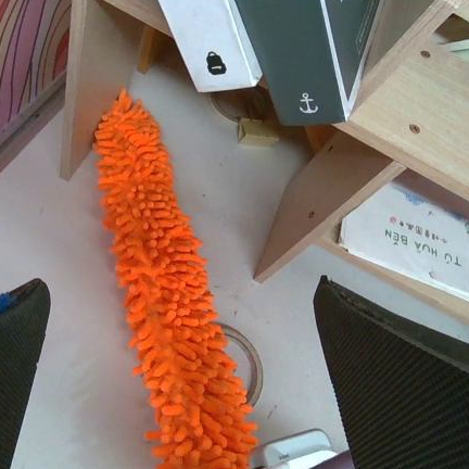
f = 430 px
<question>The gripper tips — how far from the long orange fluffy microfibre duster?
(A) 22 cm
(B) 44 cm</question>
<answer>A</answer>
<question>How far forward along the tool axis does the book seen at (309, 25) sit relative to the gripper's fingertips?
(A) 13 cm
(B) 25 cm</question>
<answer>A</answer>
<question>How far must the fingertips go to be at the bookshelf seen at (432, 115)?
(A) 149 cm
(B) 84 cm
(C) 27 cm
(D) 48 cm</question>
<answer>C</answer>
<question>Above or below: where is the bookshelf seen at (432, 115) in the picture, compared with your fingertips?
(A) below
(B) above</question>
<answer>B</answer>
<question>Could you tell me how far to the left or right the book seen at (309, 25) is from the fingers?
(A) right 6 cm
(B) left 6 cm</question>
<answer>A</answer>
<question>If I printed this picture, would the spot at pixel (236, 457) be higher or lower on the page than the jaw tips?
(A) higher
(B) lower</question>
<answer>B</answer>
